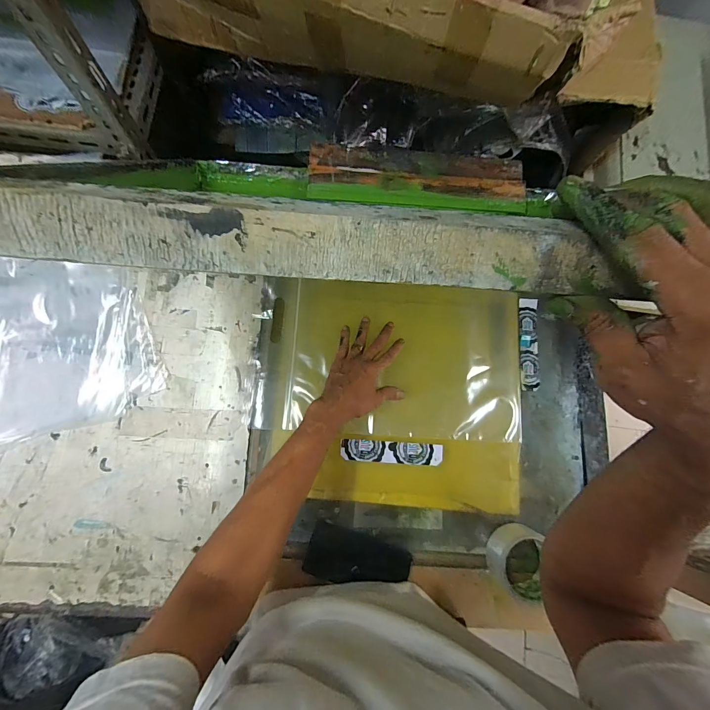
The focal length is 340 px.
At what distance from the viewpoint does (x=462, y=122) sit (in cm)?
64.7

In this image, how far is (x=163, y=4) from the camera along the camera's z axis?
47.6 centimetres

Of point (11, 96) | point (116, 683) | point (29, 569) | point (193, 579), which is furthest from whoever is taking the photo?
point (11, 96)

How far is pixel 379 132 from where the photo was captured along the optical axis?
25.99 inches

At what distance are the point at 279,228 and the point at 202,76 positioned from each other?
0.764 m

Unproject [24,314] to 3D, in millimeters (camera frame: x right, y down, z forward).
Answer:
(-528, -65, 538)

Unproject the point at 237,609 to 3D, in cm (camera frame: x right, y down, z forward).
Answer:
(-11.4, 24.5, 32.5)

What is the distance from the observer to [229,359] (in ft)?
1.783

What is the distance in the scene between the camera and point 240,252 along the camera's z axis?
0.182 meters

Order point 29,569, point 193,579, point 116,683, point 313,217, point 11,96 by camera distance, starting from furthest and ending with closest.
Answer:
1. point 11,96
2. point 29,569
3. point 193,579
4. point 116,683
5. point 313,217

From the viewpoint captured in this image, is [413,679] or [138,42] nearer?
[413,679]

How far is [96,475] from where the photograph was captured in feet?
1.645

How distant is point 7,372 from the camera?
0.519 metres

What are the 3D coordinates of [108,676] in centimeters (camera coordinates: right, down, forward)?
(-17.2, 22.5, 23.5)

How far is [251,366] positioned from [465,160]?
0.469 meters

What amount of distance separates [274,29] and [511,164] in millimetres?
386

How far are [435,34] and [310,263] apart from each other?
15.18 inches

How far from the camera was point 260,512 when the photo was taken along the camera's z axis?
368 mm

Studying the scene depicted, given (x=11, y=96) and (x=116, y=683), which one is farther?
(x=11, y=96)

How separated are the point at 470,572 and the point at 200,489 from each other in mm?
422

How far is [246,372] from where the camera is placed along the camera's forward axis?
0.543m

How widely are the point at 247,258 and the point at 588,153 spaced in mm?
822

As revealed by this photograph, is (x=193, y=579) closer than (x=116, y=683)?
No
